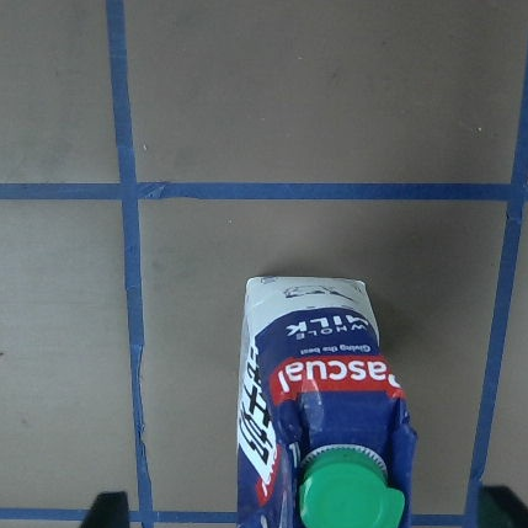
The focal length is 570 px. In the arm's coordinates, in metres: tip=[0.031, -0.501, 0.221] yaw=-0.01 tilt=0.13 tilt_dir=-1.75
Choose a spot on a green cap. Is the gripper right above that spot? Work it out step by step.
Green cap: at (348, 507)
Where the gripper would land: (294, 443)
Error right in the image ≈ 0.017 m
Error up in the image ≈ -0.021 m
Image right, in the arm's axes = (cos(yaw), sin(yaw)) = (cos(-0.01), sin(-0.01)) = (1.000, -0.010)
Image up, in the arm's axes = (-sin(yaw), cos(yaw)) = (0.010, 1.000)
Move = error right · image right + error up · image up = 0.017 · (1.000, -0.010) + (-0.021) · (0.010, 1.000) = (0.017, -0.021) m
New position = tip + move = (0.031, -0.501) + (0.017, -0.021) = (0.048, -0.522) m
Length of the move = √(0.017² + (-0.021)²) = 0.027 m
Lined up (within 0.02 m)? 0.027 ≥ 0.02, so no
